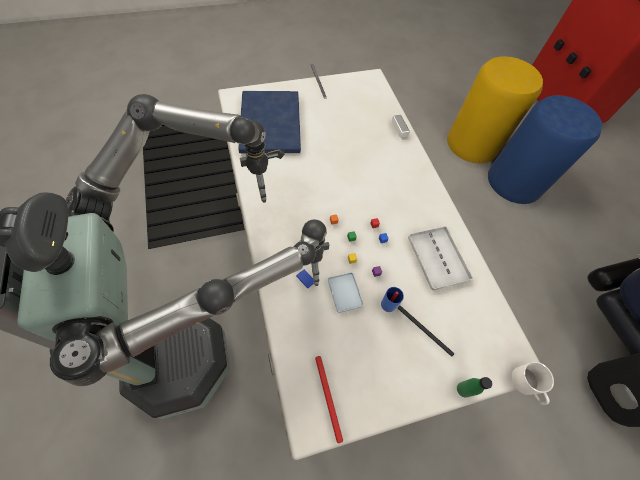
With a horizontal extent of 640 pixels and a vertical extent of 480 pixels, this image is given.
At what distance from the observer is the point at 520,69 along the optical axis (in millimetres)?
2501

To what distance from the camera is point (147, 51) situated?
133.87 inches

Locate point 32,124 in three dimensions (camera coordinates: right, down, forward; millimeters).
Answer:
(-2310, -928, 2876)

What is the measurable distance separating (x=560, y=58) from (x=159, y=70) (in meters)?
3.510

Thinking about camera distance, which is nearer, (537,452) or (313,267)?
(313,267)

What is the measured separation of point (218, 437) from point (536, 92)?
9.473ft

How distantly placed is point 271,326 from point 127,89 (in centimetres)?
285.9

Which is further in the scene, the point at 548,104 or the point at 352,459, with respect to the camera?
the point at 548,104

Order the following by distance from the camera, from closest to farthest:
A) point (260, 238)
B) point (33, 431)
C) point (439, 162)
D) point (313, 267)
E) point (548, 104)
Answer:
point (313, 267)
point (260, 238)
point (33, 431)
point (548, 104)
point (439, 162)

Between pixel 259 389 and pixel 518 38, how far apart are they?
430.5 cm

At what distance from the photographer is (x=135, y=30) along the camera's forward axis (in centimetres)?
354.8

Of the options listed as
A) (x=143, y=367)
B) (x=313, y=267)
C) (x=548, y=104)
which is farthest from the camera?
(x=548, y=104)

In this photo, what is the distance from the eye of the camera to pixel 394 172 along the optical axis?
68.29 inches

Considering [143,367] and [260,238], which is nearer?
[260,238]

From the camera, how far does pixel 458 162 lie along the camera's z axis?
2.930 m

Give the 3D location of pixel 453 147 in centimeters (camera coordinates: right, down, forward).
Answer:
(110.2, -76.3, 295.5)

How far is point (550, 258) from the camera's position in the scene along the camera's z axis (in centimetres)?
253.4

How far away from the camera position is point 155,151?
280.0 centimetres

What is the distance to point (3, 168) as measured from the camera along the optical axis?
265.2 centimetres

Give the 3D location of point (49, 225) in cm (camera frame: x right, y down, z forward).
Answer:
(-58.7, -3.1, 77.7)

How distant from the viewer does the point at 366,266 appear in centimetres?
148.0

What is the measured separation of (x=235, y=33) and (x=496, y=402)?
3.874 metres

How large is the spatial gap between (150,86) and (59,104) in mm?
738
